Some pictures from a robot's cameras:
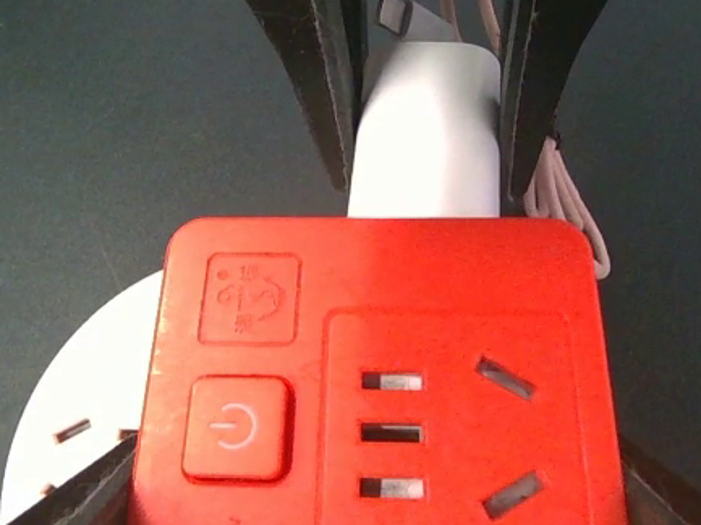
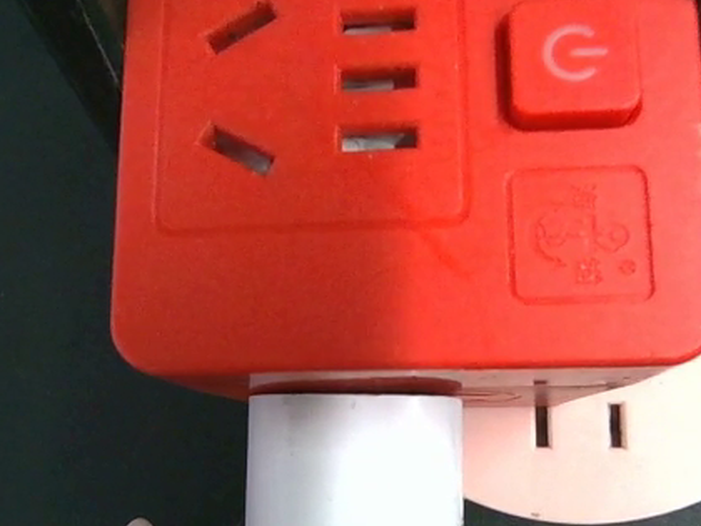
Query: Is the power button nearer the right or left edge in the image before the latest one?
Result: left
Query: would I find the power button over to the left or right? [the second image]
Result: right
